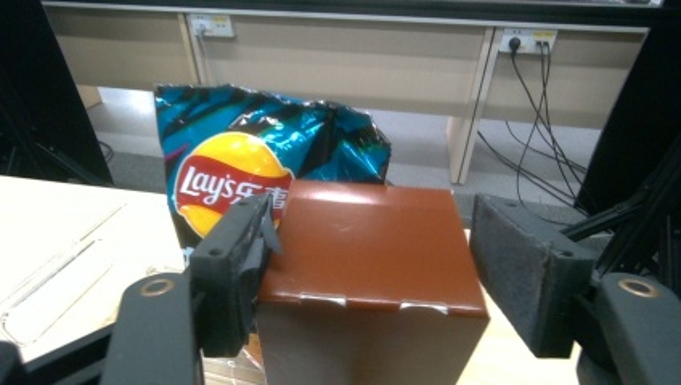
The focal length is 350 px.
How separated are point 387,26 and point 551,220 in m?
1.00

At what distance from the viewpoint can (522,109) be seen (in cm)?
134.7

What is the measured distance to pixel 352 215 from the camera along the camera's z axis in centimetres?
9.5

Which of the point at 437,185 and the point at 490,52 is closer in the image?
the point at 490,52

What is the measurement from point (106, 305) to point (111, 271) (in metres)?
0.04

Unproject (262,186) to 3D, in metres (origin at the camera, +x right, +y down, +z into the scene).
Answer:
(-0.036, -0.003, 0.162)

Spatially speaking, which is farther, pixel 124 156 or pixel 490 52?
pixel 124 156

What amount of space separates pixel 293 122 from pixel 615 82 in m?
1.50

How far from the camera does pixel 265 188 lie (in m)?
0.16

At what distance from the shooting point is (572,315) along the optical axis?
0.229 feet

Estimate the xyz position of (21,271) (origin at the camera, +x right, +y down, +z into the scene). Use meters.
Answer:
(-0.309, 0.076, 0.337)

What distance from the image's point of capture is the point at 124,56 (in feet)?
4.91

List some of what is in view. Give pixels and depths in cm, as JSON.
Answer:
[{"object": "single brown cardboard box", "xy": [373, 265], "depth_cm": 8.1}]

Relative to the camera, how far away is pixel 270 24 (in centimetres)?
132.5

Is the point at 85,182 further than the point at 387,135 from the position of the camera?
No

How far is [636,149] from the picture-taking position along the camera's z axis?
0.97 m

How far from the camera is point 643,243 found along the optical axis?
39.41 inches

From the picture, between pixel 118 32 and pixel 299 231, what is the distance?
69.25 inches
